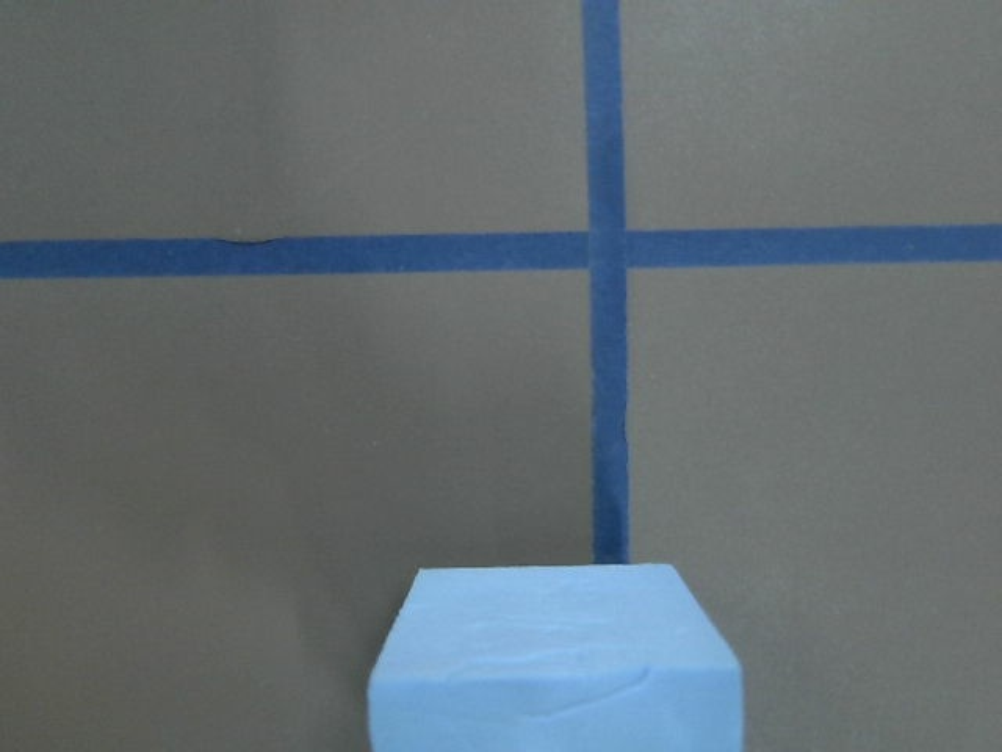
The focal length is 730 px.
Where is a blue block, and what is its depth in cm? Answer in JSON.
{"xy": [520, 658], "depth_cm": 12.8}
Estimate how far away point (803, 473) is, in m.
0.198
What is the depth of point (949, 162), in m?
0.194
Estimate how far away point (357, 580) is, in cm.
19.7
